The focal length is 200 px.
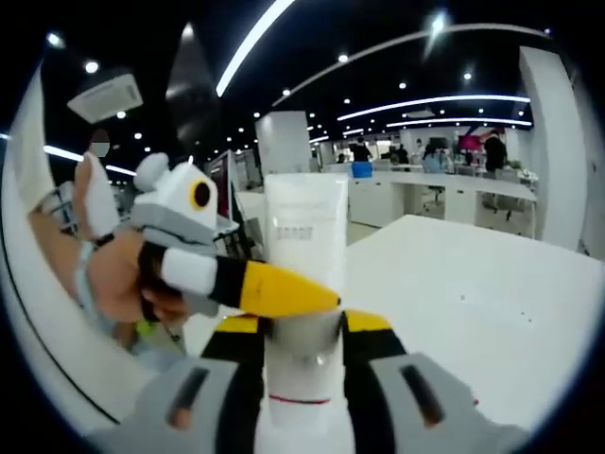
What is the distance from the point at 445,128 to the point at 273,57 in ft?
17.929

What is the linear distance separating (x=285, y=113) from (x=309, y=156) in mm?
1266

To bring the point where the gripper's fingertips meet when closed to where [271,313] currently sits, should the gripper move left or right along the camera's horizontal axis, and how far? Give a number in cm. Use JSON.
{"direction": "left", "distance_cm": 2.6}

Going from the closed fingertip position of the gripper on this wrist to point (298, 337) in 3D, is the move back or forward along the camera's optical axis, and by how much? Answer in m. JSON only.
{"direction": "back", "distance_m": 0.032}

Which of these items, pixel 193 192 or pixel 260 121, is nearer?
pixel 193 192

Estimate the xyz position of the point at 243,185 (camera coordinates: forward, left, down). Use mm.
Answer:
(5188, 1669, -1088)

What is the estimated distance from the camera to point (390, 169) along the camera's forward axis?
4.260 meters

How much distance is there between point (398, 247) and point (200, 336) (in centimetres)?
71.1

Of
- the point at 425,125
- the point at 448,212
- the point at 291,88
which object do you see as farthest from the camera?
the point at 425,125

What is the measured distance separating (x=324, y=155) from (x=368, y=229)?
3.257 m

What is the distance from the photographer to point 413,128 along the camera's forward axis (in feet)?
17.193

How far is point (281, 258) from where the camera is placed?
0.374 ft

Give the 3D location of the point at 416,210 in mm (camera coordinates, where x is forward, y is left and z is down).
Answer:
(3043, -1944, -262)

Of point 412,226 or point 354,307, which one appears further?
point 412,226

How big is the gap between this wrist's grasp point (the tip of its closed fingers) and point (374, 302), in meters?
0.383

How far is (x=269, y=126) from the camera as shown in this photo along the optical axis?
4266mm

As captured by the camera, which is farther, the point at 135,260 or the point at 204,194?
the point at 204,194

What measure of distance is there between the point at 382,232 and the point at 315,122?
17.065ft

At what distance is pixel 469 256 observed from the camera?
19.88 inches

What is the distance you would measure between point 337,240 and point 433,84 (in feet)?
15.815

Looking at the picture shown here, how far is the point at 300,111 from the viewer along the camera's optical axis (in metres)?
4.484

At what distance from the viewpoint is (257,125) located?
462.2cm

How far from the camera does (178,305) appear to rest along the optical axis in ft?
0.410

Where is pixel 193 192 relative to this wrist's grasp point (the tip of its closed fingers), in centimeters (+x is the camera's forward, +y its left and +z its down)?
(1.9, 10.5, -8.3)

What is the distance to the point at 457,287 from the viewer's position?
0.399m

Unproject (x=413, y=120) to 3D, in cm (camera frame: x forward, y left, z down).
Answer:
(489.0, -342.6, -329.3)

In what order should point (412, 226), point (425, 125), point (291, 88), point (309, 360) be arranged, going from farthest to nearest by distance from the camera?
1. point (425, 125)
2. point (291, 88)
3. point (412, 226)
4. point (309, 360)
